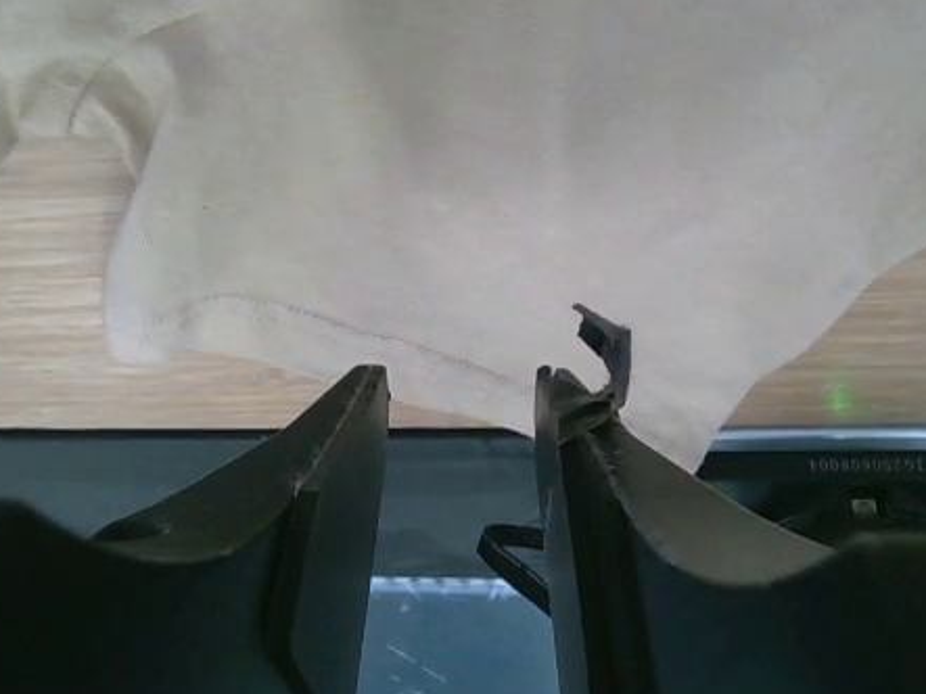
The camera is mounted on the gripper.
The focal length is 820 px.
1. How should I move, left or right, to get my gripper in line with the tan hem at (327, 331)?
left
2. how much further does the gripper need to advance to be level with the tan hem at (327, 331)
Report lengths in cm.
Roughly 5.6 centimetres.
